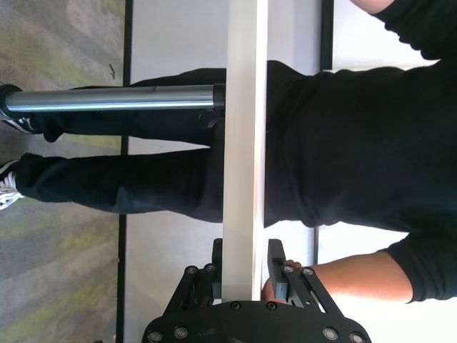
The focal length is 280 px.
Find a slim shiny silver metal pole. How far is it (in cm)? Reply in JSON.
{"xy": [173, 96], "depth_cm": 34.0}
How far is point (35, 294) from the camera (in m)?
0.947
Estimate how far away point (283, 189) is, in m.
0.605
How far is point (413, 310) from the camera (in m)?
1.224
